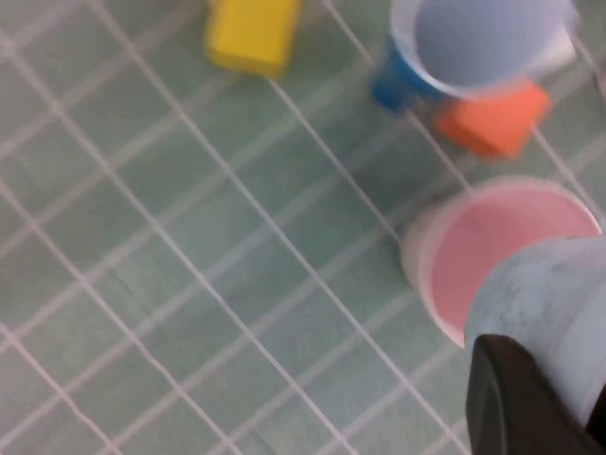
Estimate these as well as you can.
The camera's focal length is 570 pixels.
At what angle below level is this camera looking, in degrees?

around 85°

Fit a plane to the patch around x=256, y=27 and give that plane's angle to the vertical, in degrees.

around 89°

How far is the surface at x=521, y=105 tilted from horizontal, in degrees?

around 2°

